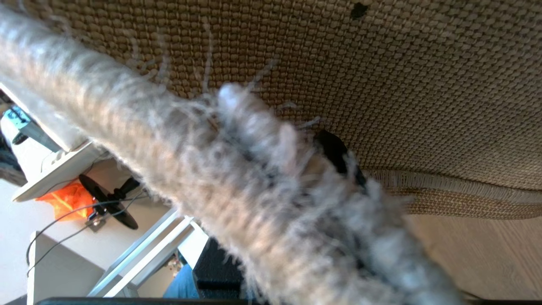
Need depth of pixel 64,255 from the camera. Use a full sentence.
Measured from the camera, pixel 64,255 is 1144 millimeters away.
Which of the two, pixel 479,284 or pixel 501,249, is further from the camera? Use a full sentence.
Of the pair pixel 479,284 and pixel 501,249, the one farther out is pixel 479,284.
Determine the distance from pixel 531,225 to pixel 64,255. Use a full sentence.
Pixel 531,225 and pixel 64,255 are 1476 millimeters apart.
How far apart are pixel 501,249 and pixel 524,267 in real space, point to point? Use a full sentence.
A straight line from pixel 501,249 to pixel 524,267 would be 38 millimeters long.
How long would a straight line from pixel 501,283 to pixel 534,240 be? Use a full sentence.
Pixel 501,283 and pixel 534,240 sit about 192 millimeters from each other.
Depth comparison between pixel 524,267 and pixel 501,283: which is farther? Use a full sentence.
When pixel 524,267 and pixel 501,283 are compared by camera distance, the farther is pixel 501,283.
